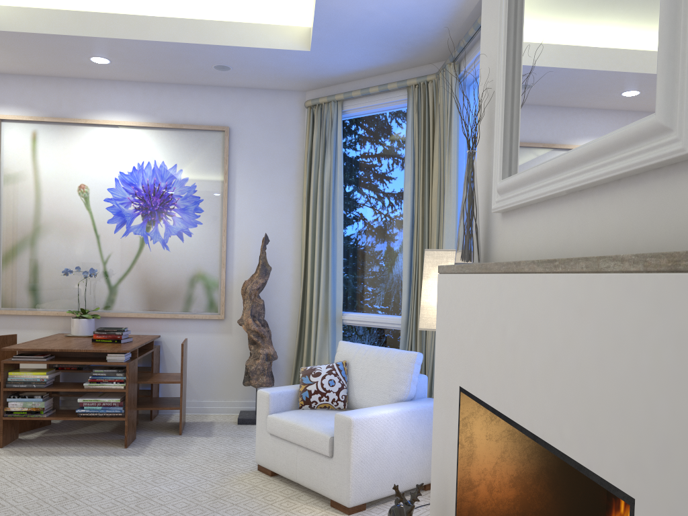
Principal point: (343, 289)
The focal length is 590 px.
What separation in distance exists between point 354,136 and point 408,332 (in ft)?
5.02

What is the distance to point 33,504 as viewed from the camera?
8.96 ft

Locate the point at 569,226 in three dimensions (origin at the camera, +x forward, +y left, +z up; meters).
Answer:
(1.29, -0.49, 0.14)

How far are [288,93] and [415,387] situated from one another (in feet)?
8.62

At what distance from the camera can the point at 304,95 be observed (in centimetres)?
458

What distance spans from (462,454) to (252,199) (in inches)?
128

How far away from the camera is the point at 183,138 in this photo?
449 cm

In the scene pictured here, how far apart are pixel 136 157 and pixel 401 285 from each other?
7.22 feet

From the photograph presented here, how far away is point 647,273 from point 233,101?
414 cm

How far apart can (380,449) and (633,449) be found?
2027 millimetres

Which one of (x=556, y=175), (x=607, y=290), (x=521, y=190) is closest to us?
(x=607, y=290)

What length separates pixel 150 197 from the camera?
4480 millimetres

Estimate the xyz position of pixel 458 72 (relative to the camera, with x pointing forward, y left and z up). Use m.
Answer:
(3.49, -0.67, 1.27)

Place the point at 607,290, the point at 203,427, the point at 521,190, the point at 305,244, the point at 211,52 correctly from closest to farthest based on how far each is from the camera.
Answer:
the point at 607,290 < the point at 521,190 < the point at 211,52 < the point at 203,427 < the point at 305,244

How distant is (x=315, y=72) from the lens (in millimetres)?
4150

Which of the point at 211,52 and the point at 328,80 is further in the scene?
the point at 328,80

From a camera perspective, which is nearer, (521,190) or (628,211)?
(628,211)

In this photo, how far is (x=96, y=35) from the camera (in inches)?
143

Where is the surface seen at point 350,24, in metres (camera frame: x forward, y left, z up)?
(3.33, -0.04, 1.49)

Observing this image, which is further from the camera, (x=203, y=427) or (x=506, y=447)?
(x=203, y=427)

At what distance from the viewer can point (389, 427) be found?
284 cm

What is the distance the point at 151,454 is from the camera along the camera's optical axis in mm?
3522

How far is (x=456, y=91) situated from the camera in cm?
350
